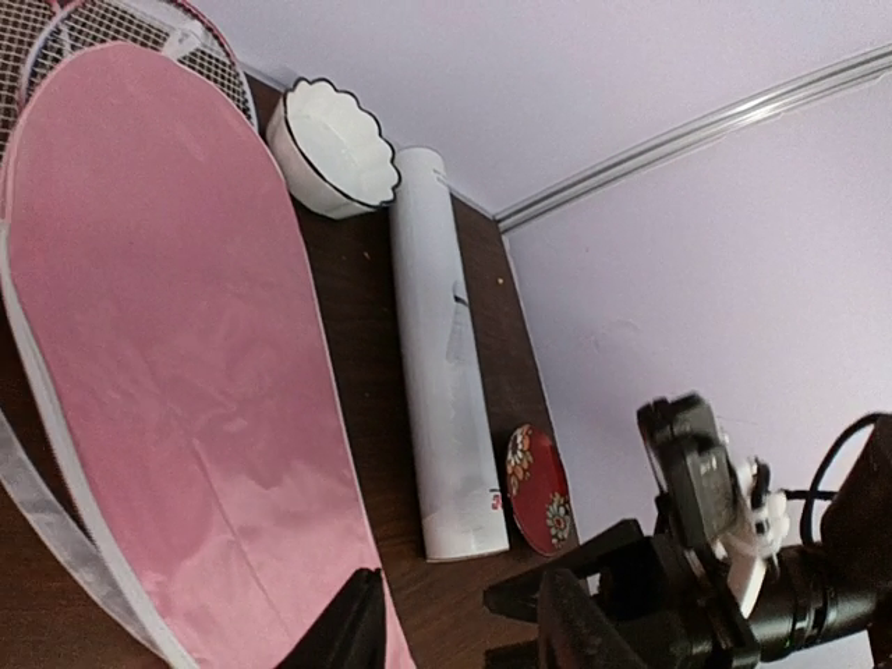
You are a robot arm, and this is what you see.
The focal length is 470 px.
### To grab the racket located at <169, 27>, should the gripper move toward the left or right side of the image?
left

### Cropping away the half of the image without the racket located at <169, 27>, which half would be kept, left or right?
left

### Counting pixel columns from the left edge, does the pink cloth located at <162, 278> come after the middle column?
no

